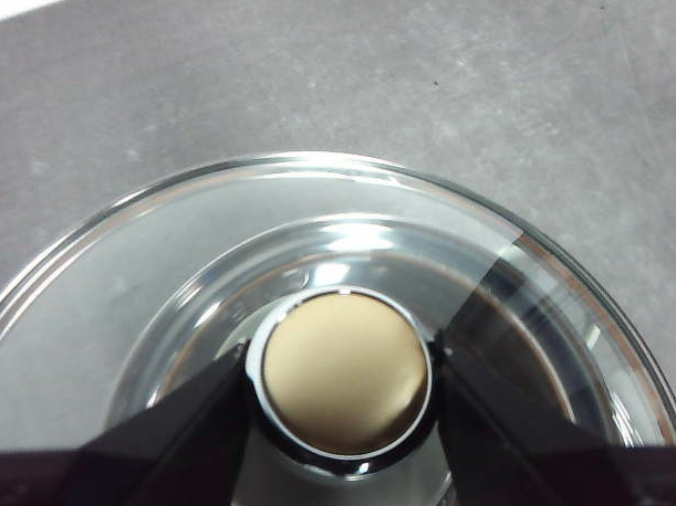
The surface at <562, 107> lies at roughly 477 mm from the camera.
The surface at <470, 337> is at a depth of 186 mm.
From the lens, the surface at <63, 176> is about 445 mm away.
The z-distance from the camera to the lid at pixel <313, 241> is 196 mm.
